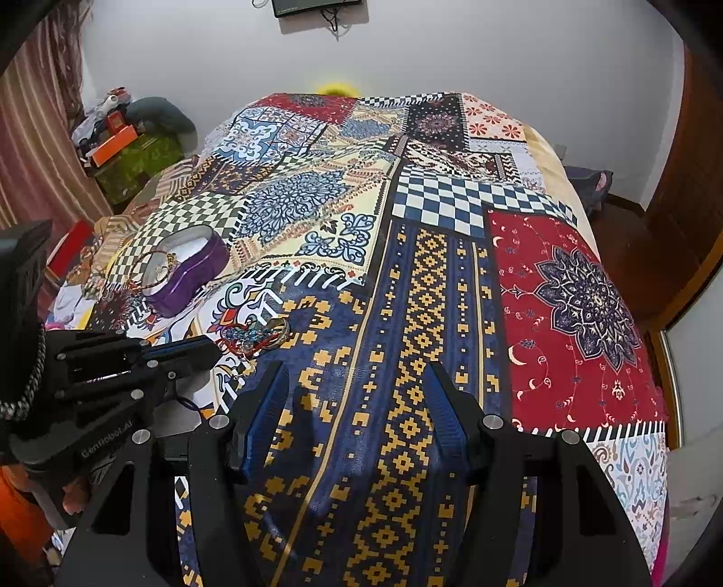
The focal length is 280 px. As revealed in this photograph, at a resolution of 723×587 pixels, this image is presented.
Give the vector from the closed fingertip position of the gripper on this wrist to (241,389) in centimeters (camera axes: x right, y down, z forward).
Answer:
(-6.3, 1.5, 1.2)

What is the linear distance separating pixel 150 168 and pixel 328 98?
3.957 ft

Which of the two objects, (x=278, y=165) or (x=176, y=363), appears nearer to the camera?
(x=176, y=363)

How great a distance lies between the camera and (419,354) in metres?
0.150

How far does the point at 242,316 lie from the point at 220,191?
1.001ft

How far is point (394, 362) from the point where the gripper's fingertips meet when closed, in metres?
0.026

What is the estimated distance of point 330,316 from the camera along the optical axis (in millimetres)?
168

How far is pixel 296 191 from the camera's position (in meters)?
0.291

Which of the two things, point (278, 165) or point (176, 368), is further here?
point (278, 165)

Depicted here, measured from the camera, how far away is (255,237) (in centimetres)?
27.4

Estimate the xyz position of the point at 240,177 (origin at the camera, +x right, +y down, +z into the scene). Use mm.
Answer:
(-194, -208, 423)

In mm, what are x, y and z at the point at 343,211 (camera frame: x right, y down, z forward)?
(-7, -71, 223)

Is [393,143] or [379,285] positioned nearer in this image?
[379,285]

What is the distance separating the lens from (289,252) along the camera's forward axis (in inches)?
8.14

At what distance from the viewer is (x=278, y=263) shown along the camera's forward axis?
19.8 centimetres

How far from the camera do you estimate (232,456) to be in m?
0.063

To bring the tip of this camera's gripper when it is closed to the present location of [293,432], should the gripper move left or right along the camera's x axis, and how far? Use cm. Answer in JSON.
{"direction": "left", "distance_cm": 2.9}

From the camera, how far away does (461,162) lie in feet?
1.256

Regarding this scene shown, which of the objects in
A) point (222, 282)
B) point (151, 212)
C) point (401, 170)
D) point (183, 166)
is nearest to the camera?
point (222, 282)

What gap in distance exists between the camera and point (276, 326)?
0.553 ft

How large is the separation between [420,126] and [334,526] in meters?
0.694

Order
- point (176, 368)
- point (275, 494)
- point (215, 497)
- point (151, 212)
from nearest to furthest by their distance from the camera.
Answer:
point (215, 497) < point (275, 494) < point (176, 368) < point (151, 212)

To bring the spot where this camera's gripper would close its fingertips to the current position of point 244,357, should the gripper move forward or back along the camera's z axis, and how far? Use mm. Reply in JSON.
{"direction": "forward", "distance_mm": 27}

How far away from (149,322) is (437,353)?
273mm

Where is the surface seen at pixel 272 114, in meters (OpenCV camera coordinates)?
(-0.181, -0.418, 0.515)

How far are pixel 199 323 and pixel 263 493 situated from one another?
0.129m

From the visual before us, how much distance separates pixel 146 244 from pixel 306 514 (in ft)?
1.248
